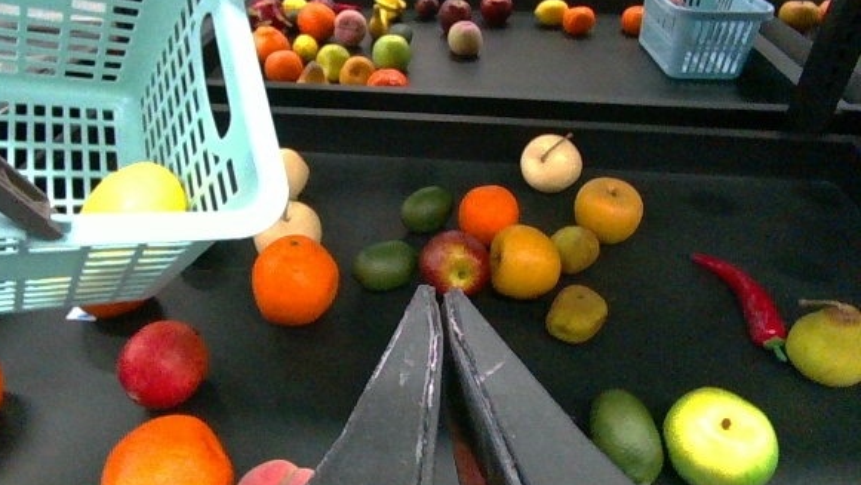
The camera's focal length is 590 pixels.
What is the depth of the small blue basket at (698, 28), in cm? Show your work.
Actual size ~ 30.5 cm
Edges: (643, 13), (772, 13)
Apparent size = 772 - 643 = 129 px
Distance = focal length * actual size / apparent size = 590 * 30.5 / 129 = 139.5 cm
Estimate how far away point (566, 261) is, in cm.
72.2
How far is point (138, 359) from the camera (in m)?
0.539
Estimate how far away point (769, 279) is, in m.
0.726
